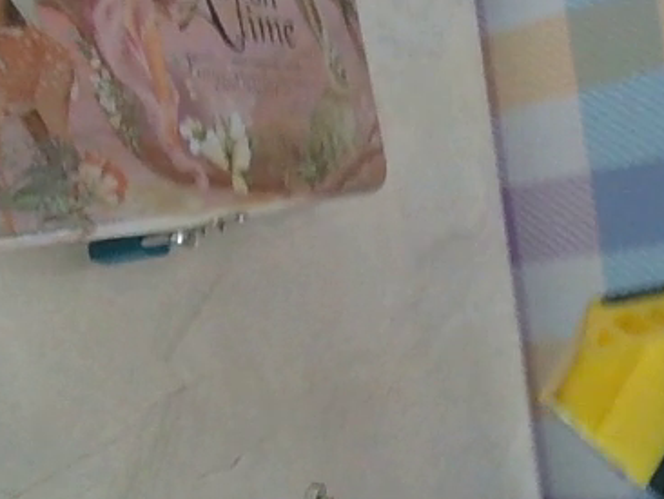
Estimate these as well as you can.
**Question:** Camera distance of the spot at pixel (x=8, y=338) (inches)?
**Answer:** Looks like 10.8 in.

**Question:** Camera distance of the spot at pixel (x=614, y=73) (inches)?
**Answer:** Looks like 30.0 in.

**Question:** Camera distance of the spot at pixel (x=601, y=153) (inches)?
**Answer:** Looks like 30.3 in.

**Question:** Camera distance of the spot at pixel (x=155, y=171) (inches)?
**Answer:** Looks like 9.3 in.

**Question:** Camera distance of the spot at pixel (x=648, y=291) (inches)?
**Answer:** Looks like 8.5 in.

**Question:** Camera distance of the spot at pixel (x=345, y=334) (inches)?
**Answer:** Looks like 18.6 in.

